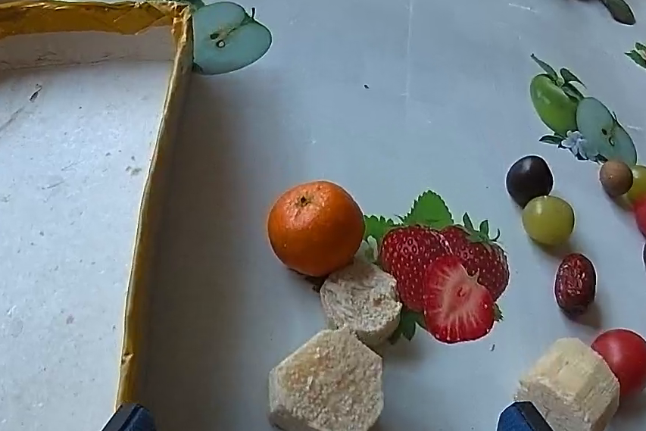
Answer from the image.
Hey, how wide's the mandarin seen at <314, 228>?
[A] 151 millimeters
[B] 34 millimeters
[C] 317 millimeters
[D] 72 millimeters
B
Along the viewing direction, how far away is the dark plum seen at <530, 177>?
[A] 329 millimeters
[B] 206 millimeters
B
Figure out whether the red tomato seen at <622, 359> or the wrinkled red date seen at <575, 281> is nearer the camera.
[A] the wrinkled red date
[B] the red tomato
B
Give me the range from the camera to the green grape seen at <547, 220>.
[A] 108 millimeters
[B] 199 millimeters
B
